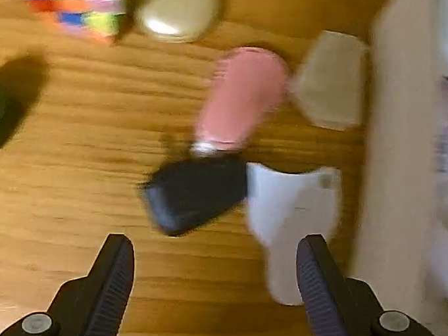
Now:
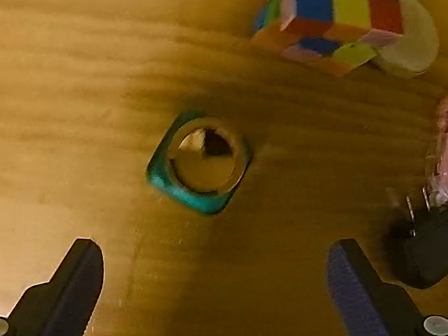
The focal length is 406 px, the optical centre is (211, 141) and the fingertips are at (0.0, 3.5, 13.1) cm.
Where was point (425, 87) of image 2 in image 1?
[204, 51]
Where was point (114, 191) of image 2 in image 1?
out of view
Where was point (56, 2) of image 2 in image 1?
out of view
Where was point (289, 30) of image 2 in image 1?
[39, 9]
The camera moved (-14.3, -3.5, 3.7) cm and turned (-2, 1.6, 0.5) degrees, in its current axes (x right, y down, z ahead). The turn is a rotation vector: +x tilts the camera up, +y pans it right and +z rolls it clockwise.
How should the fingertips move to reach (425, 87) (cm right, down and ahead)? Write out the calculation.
Match in image 1: (204, 51)
Lens distortion: too large to triangulate
Depth by eye ≈ 22.5 cm
Right of the camera ≈ 13.3 cm
Down from the camera ≈ -3.3 cm
Offset = (right, down, depth) - fingertips = (13.3, -3.3, 22.5) - (0.0, 3.5, 13.1) = (13.3, -6.8, 9.4) cm
Would the fingertips close on that exact spot? no
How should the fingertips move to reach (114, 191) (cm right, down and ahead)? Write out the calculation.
Match in image 1: out of view, so can't triangulate
Depth by eye ≈ 19.2 cm
Right of the camera = (x - centre x) · depth / focal length = (114 - 211) · 19.2 / 406 = -4.6 cm
Down from the camera = (y - centre y) · depth / focal length = (191 - 141) · 19.2 / 406 = 2.4 cm
Offset = (right, down, depth) - fingertips = (-4.6, 2.4, 19.2) - (0.0, 3.5, 13.1) = (-4.6, -1.1, 6.1) cm
Would the fingertips close on that exact spot? no
